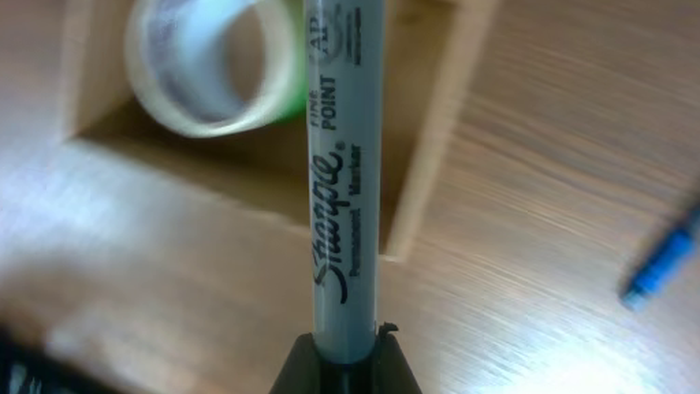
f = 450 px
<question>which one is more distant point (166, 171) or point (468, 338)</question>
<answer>Farther: point (468, 338)</answer>
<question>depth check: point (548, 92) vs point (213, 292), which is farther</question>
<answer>It's point (213, 292).</answer>
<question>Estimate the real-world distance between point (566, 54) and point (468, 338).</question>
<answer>It's about 0.198 m.</answer>
